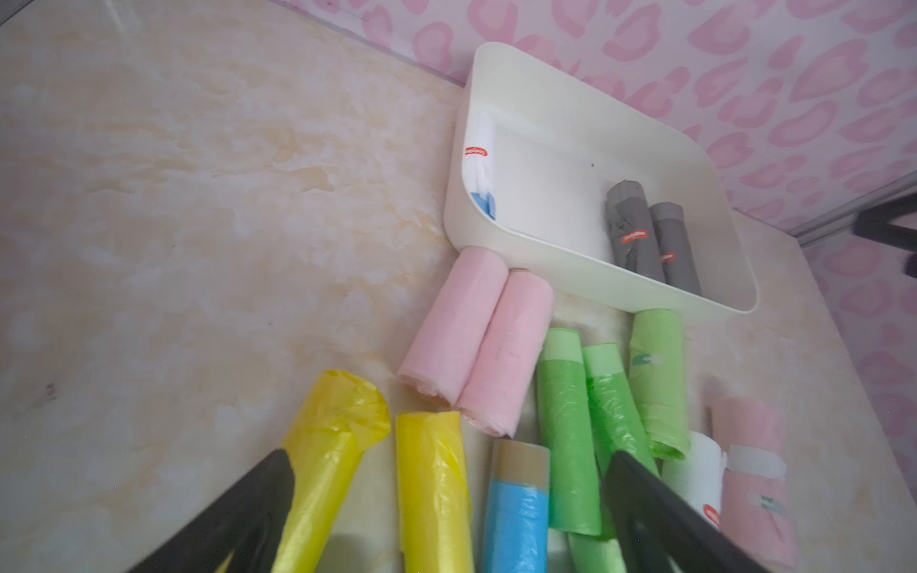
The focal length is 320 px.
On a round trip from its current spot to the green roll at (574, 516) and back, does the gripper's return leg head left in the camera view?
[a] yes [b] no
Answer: [a] yes
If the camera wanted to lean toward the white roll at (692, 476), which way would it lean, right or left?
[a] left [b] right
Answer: [b] right
